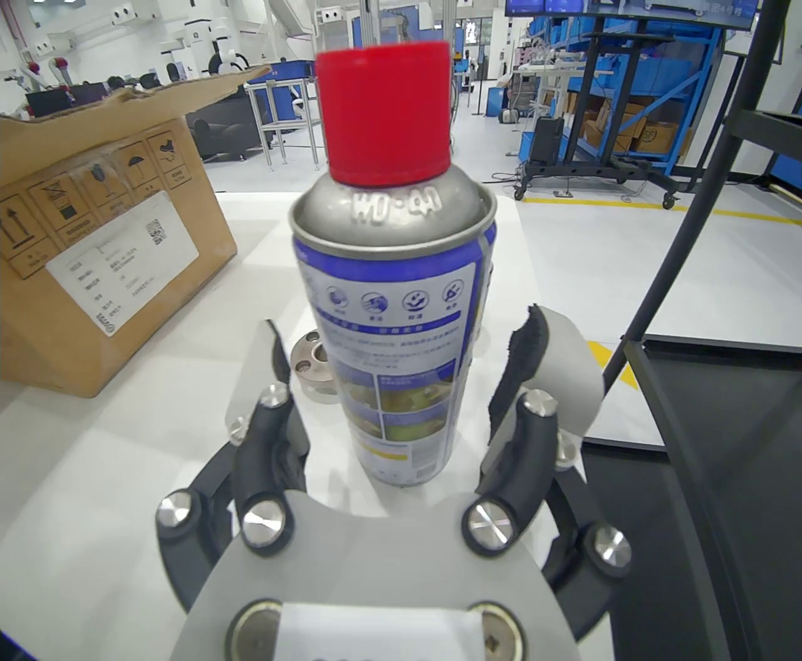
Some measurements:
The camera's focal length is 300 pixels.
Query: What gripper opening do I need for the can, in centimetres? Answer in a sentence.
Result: The width across the can works out to 5.4 cm.
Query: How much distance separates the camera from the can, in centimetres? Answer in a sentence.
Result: Along the camera's viewing axis, the can is 7.7 cm out.
